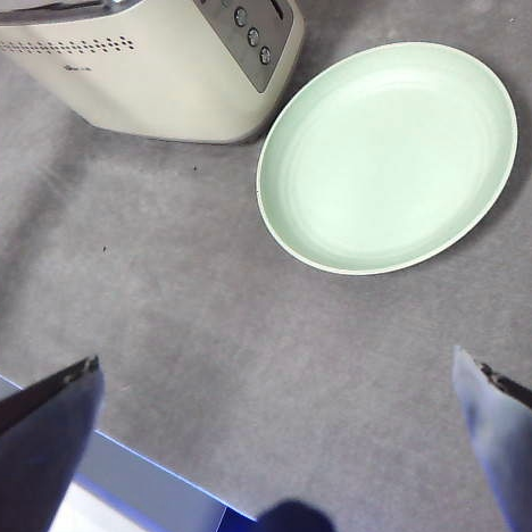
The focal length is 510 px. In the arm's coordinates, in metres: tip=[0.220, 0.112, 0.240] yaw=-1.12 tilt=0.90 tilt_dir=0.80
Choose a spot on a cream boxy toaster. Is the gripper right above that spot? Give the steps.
Cream boxy toaster: at (198, 71)
Where the gripper would land: (421, 462)
Gap right in the image ≈ -0.118 m
Gap up in the image ≈ 0.268 m
Image right, in the arm's axes = (cos(yaw), sin(yaw)) = (cos(-1.12), sin(-1.12)) = (0.436, -0.900)
Image up, in the arm's axes = (-sin(yaw), cos(yaw)) = (0.900, 0.436)
Move = gap right × image right + gap up × image up = -0.118 × (0.436, -0.900) + 0.268 × (0.900, 0.436) = (0.190, 0.223) m
Target = tip + move = (0.220, 0.112) + (0.190, 0.223) = (0.410, 0.335) m
Length of the move = √(0.190² + 0.223²) = 0.293 m
Lined up (within 0.02 m)? 0.293 ≥ 0.02, so no
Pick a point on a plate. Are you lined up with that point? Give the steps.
Plate: at (387, 156)
Where the gripper would land: (421, 462)
Gap right in the image ≈ 0.003 m
Gap up in the image ≈ 0.217 m
Image right, in the arm's axes = (cos(yaw), sin(yaw)) = (cos(-1.12), sin(-1.12)) = (0.436, -0.900)
Image up, in the arm's axes = (-sin(yaw), cos(yaw)) = (0.900, 0.436)
Move = gap right × image right + gap up × image up = 0.003 × (0.436, -0.900) + 0.217 × (0.900, 0.436) = (0.197, 0.092) m
Target = tip + move = (0.220, 0.112) + (0.197, 0.092) = (0.417, 0.204) m
Length of the move = √(0.197² + 0.092²) = 0.217 m
Lined up (within 0.02 m)? 0.217 ≥ 0.02, so no
